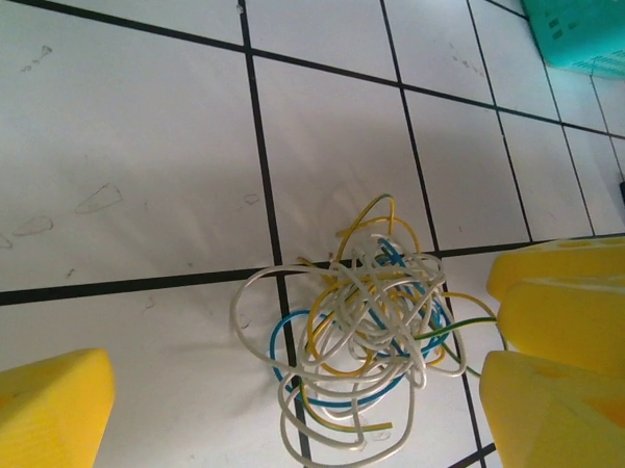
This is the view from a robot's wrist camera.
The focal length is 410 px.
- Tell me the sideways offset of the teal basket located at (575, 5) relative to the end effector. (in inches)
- right 8.8 inches
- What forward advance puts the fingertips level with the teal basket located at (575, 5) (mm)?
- roughly 297 millimeters
